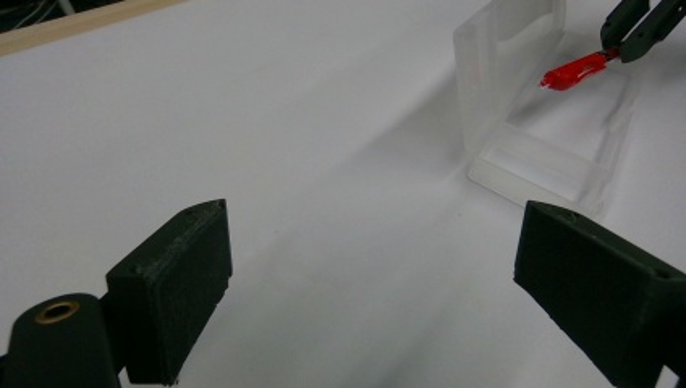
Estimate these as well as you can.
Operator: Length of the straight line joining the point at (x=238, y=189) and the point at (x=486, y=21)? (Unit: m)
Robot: 0.172 metres
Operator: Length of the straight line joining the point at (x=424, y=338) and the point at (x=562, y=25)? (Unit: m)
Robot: 0.370 metres
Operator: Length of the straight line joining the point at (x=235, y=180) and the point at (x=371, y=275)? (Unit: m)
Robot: 0.102 metres
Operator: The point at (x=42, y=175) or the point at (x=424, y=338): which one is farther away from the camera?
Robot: the point at (x=42, y=175)
